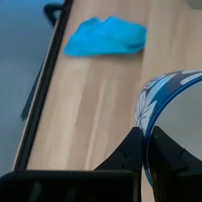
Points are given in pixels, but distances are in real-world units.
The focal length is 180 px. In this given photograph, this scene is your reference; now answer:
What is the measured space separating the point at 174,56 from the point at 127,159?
329 millimetres

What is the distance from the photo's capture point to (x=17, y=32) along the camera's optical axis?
70.93 inches

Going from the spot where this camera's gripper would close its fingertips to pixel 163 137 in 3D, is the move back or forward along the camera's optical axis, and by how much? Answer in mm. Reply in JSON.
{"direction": "back", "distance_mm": 24}

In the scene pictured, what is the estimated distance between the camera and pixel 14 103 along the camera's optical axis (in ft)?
5.09

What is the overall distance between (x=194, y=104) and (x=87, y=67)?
1.475 feet

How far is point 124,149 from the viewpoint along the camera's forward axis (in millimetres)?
72

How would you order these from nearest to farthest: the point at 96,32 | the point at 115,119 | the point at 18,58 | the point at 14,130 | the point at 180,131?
1. the point at 180,131
2. the point at 115,119
3. the point at 96,32
4. the point at 14,130
5. the point at 18,58

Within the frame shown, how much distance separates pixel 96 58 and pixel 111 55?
47mm

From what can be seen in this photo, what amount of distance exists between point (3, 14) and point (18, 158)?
188.5cm

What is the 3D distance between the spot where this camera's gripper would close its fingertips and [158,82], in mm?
42

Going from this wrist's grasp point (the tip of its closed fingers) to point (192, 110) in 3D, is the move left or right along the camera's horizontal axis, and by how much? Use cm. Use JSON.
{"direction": "right", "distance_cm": 3.2}

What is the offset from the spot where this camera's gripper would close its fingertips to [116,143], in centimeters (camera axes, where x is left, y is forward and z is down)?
(-1.5, 34.5, 8.5)

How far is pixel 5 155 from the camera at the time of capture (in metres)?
1.42

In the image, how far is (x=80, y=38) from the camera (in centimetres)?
51.8

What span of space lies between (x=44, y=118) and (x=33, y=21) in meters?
1.59

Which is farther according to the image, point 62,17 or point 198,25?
point 62,17

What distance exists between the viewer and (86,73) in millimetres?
530

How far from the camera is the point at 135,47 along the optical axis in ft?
1.67

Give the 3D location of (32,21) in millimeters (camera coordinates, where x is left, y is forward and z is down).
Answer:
(633, 1809, -743)

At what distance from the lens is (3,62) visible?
1709mm

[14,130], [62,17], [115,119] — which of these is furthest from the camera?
[14,130]

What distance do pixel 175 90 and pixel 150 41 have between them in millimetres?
302

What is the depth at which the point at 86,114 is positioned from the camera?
49.1cm

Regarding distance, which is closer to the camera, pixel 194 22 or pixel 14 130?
pixel 194 22

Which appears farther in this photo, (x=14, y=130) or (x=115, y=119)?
(x=14, y=130)

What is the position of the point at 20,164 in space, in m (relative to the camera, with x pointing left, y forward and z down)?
(0.194, 0.473, 0.156)

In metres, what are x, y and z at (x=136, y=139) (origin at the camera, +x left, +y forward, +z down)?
(-0.016, 0.081, 0.018)
